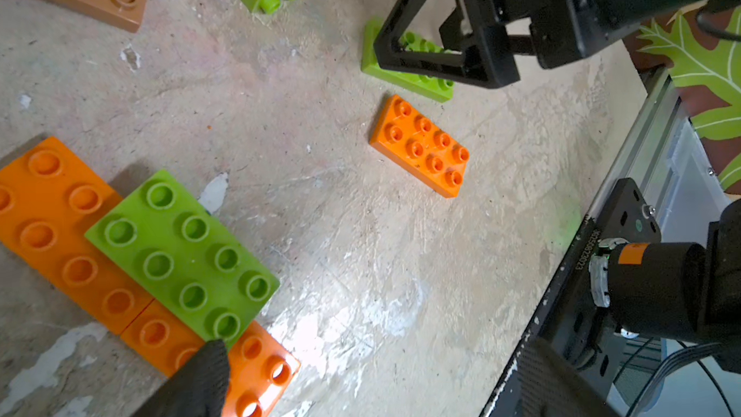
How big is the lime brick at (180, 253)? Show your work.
True size ≈ 6.3 cm
Endpoints: (122, 200), (252, 320)
Size in the image = √((252 - 122)² + (320 - 200)²) = 177 px
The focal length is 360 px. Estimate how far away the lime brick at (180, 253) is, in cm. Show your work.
Depth = focal length · true size / size in the image = 360 · 6.3 / 177 = 12.8 cm
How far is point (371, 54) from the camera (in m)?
0.210
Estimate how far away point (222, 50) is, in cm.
17.5
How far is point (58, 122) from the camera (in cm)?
13.8
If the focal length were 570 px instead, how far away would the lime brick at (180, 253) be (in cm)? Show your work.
Depth = focal length · true size / size in the image = 570 · 6.3 / 177 = 20.3 cm
